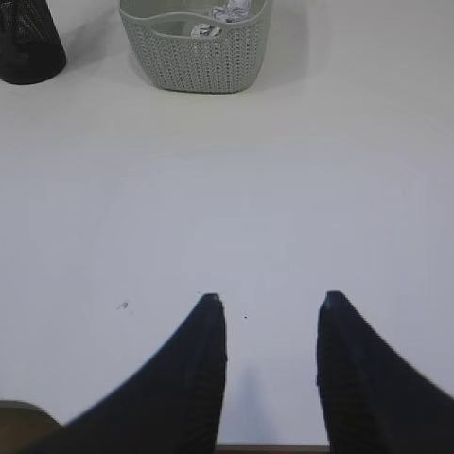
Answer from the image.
> Give me the in-plane correction for aiming the gripper at the basket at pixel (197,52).
6.5 centimetres left and 2.2 centimetres up.
> remaining TCP advance to the basket?
Approximately 39.6 centimetres.
